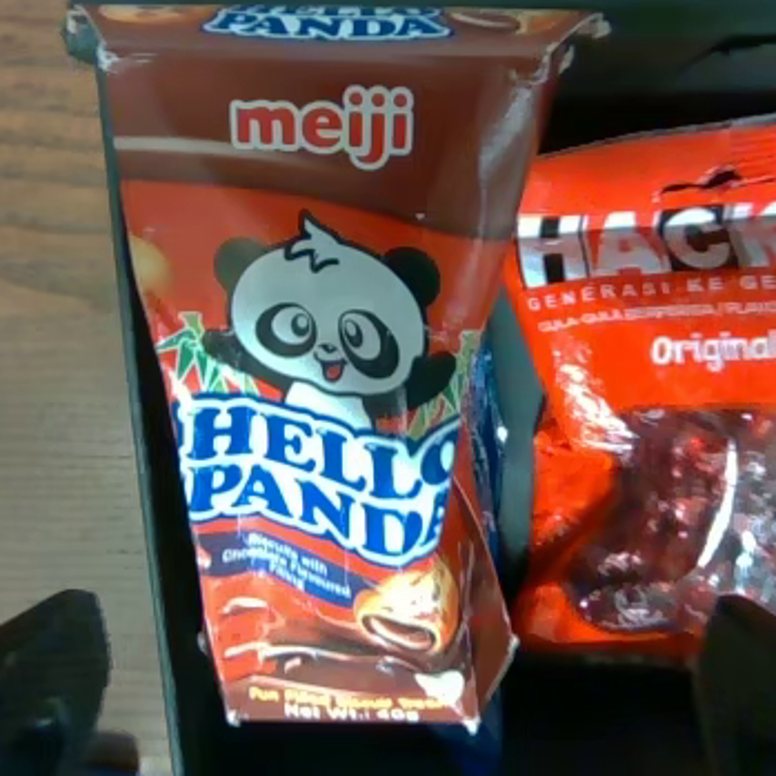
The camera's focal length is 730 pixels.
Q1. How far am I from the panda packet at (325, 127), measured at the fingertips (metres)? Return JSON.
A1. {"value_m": 0.066}

